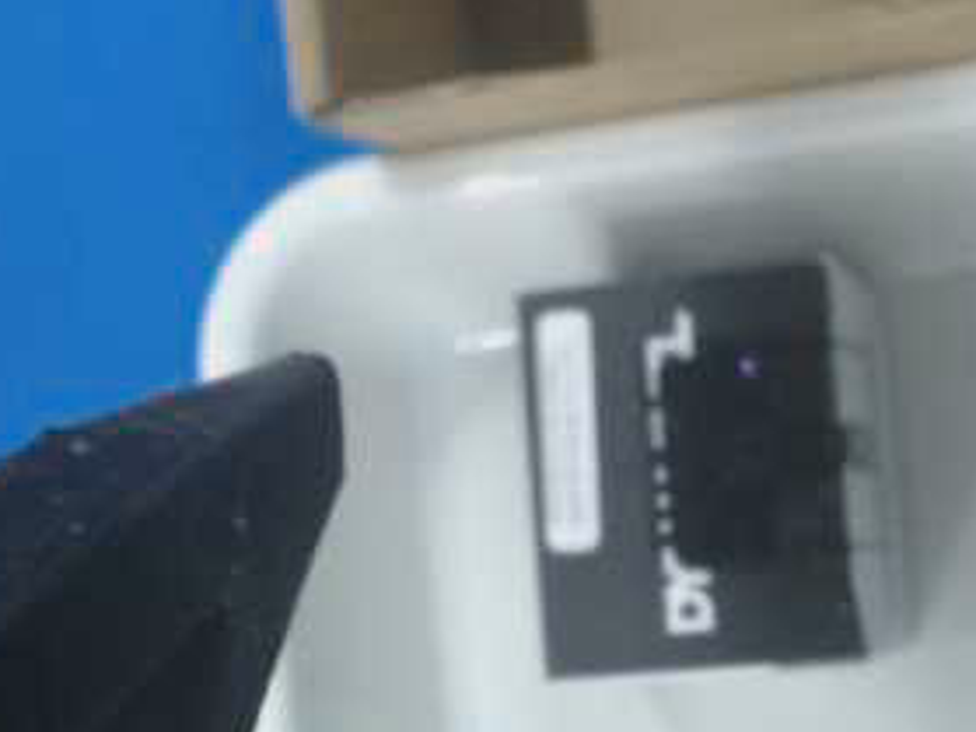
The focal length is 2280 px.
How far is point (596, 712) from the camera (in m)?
0.375
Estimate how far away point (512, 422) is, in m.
0.382
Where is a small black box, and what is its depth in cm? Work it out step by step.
Position in the image: (704, 408)
Edges: (697, 279), (723, 664)
Span in pixels = sqrt((723 - 697)^2 + (664 - 279)^2) = 386 px
Actual span ≈ 5.3 cm
Depth = focal length * actual span / span in pixels = 2280 * 5.3 / 386 = 31.3 cm
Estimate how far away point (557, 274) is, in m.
0.373
